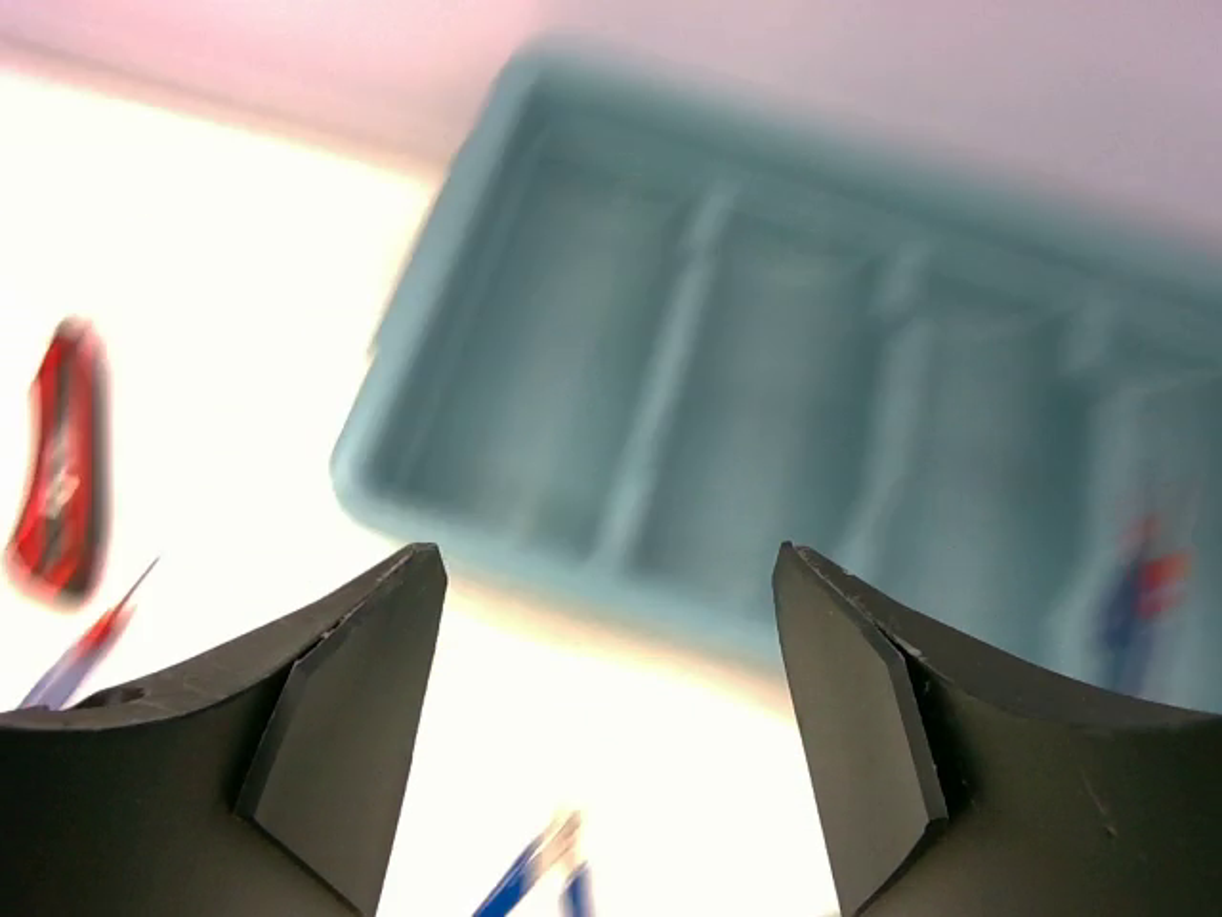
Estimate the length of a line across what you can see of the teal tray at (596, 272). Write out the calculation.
Physical size ≈ 38.1 cm
Edge pixels: (406, 271), (1111, 503)
Size in pixels = √((1111 - 406)² + (503 - 271)²) = 742 px
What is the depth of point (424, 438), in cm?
38.3
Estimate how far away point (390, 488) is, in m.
0.35
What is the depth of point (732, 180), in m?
0.45
